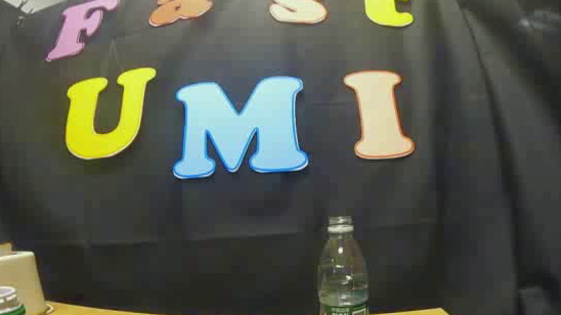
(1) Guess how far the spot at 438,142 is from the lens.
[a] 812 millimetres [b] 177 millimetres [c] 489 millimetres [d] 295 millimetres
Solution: [a] 812 millimetres
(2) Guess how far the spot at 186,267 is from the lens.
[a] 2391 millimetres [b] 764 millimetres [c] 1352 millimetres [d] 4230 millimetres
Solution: [b] 764 millimetres
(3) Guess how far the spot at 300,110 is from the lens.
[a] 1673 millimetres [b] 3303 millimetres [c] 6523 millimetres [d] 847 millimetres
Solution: [d] 847 millimetres
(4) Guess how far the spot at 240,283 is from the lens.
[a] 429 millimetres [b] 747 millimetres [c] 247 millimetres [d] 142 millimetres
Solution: [b] 747 millimetres
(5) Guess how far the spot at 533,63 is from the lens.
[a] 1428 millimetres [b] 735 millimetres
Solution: [b] 735 millimetres
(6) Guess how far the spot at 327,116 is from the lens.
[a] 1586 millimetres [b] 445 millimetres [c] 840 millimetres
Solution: [c] 840 millimetres
